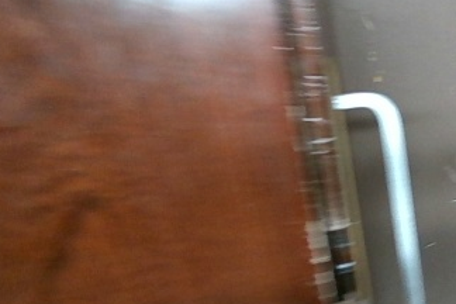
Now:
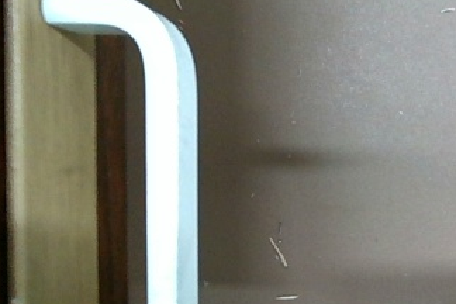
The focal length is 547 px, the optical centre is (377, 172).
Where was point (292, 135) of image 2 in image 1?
[453, 100]
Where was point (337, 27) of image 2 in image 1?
out of view
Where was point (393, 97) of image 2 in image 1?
out of view
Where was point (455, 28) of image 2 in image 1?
out of view
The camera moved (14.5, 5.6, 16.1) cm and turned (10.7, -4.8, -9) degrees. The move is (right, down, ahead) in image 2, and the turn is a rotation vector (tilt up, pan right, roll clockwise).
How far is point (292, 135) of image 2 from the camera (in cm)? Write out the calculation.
Same point in image 1: (453, 100)
Lens distortion: small
Corrected for the turn = (453, 100) rotated by (-10.7, 4.8, 9) degrees = (502, 218)
Parallax in x = 502 - 292 = 210 px
Pixels from centre = 502 - 377 = 125 px
Depth = (focal length · move right - pixels from centre · move ahead) / parallax = (547 · 14.5 - 125 · 16.1) / 210 = (7931.5 - 2012.5) / 210 = 5919 / 210 = 28.2 cm
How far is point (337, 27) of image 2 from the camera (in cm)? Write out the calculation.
Same point in image 1: out of view, so can't triangulate
Estimated depth ≈ 27.5 cm
